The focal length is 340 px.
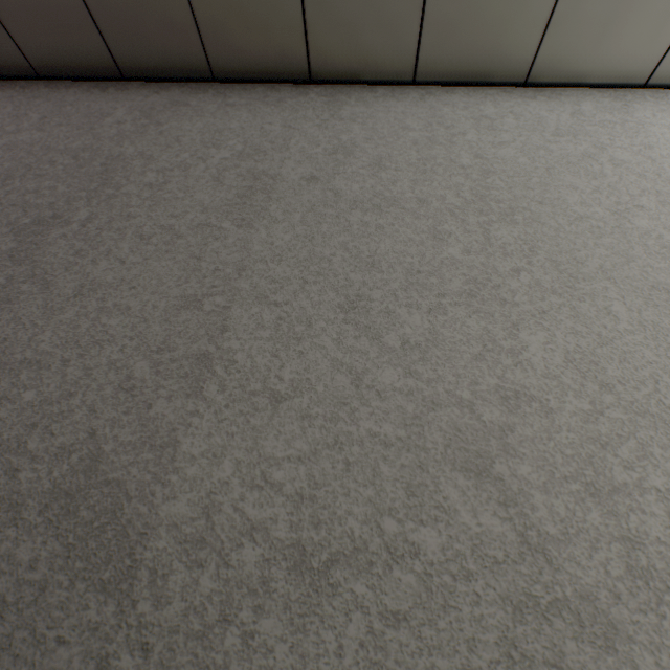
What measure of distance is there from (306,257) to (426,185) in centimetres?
55

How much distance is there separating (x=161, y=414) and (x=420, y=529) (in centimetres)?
68

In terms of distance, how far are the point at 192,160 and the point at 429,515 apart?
1.53 metres

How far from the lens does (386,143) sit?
4.55ft

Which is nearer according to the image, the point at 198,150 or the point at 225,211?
the point at 225,211

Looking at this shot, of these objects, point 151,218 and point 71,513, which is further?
point 151,218

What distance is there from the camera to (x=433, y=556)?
68 cm

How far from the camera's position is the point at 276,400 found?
2.84 ft

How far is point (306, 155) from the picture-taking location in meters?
1.38

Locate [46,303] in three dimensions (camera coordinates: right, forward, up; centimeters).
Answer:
(-92, 106, 10)

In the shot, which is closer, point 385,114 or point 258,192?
point 258,192

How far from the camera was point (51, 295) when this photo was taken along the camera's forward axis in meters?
1.08

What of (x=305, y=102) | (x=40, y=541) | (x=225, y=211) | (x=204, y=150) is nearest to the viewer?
(x=40, y=541)

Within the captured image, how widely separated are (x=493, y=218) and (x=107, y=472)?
135 cm

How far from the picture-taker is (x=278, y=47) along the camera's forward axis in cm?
155

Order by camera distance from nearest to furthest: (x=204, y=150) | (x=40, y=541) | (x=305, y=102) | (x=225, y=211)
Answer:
1. (x=40, y=541)
2. (x=225, y=211)
3. (x=204, y=150)
4. (x=305, y=102)

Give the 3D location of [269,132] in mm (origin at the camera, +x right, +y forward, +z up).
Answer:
(-288, 1475, 892)

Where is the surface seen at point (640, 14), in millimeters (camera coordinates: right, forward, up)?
(1176, 1291, 1237)

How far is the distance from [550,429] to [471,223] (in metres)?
0.70

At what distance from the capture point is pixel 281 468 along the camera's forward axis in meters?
0.78

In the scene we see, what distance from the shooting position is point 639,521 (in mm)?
696

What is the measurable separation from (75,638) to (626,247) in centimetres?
171

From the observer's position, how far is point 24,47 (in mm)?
1706
